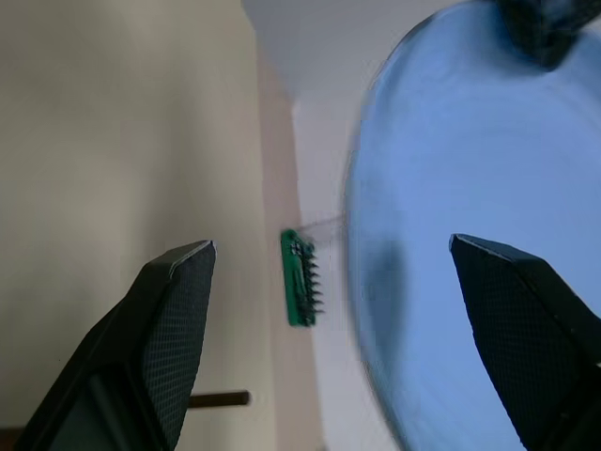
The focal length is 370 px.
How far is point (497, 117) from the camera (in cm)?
15.3
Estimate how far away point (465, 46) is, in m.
0.135
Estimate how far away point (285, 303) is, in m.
0.560
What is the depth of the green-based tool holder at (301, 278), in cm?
60.9
